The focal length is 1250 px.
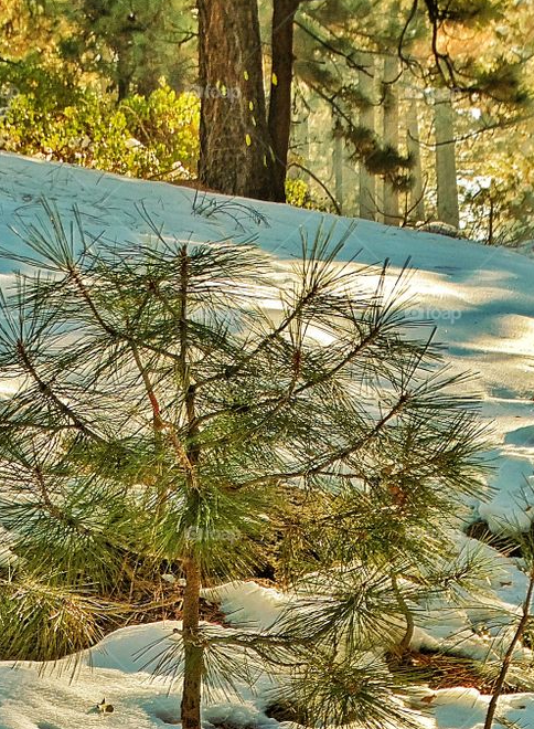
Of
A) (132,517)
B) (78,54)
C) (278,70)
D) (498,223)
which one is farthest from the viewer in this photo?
(498,223)

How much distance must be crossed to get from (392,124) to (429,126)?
5139mm

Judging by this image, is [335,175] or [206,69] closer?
[206,69]

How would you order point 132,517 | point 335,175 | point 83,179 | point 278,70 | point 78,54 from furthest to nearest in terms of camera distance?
point 335,175
point 78,54
point 278,70
point 83,179
point 132,517

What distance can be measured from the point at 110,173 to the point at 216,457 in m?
8.42

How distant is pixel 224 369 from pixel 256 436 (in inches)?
6.8

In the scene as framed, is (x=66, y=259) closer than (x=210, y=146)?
Yes

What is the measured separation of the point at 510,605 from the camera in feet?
15.0

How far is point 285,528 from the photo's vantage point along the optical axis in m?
2.93

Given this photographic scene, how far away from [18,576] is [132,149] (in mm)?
9536

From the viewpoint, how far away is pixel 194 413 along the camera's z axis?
9.40ft

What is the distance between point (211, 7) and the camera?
11.1 metres

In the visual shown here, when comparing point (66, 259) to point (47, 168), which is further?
point (47, 168)

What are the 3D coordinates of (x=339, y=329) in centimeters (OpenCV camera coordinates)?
(17, -8, 295)

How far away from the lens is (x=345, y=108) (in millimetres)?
16439

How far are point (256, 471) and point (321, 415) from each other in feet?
0.69

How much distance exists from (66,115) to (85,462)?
31.2 ft

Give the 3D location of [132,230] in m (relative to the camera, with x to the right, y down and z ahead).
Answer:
(-0.95, -0.95, 8.95)

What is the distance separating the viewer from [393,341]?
291 centimetres

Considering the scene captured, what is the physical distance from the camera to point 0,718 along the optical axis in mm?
3590

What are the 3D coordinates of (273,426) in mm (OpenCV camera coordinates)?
(13, 141, 2824)

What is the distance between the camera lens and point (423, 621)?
317cm

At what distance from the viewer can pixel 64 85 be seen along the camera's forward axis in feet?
40.2
